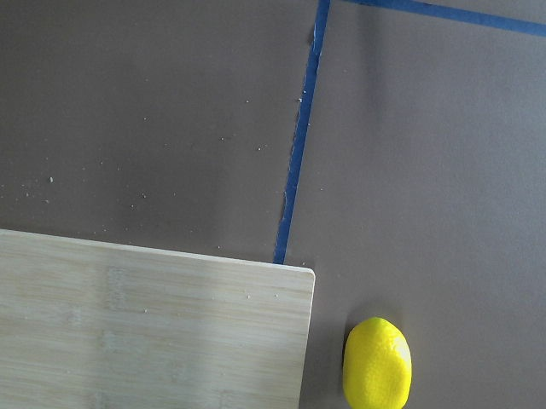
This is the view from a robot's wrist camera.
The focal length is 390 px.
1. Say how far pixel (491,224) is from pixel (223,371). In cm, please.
27.1
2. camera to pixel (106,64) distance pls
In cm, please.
34.8
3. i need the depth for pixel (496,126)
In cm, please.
34.8
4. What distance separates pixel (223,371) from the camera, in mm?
346
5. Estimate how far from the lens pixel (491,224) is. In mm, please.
353
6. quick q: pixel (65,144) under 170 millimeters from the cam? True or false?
False
